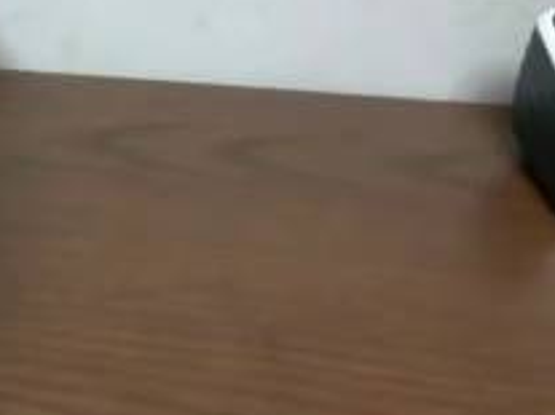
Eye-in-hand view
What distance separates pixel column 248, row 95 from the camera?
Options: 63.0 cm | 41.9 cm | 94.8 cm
63.0 cm
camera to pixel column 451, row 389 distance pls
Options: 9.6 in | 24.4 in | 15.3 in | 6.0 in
15.3 in
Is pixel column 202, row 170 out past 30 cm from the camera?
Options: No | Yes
Yes
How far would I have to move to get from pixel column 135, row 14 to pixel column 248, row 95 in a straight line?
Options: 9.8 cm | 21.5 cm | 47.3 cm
9.8 cm
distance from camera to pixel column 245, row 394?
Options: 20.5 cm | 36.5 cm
36.5 cm
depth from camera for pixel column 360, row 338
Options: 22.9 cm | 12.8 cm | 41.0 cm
41.0 cm
